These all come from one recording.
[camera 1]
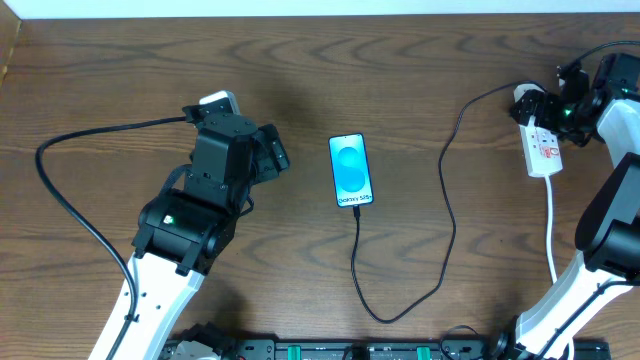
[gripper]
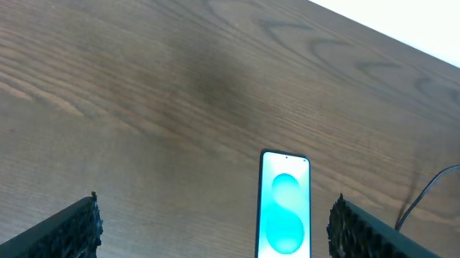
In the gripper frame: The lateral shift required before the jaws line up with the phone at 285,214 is 8.8 cm to the right.
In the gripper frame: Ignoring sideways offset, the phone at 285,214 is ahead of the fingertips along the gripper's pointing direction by 20.2 cm.
